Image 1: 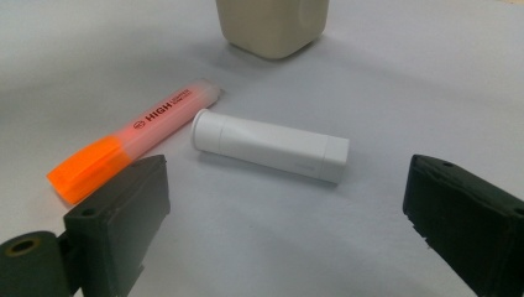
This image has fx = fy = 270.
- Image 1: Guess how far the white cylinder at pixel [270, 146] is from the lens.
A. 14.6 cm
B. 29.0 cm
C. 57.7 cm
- A
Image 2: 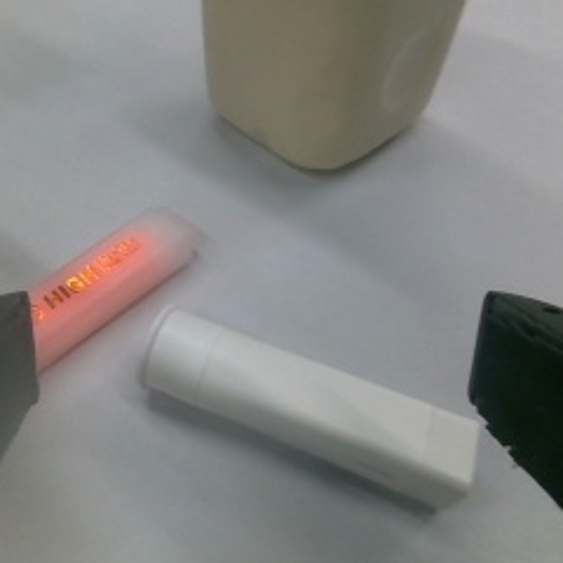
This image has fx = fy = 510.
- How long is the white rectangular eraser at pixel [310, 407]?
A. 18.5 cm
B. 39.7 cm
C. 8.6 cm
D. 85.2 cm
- C
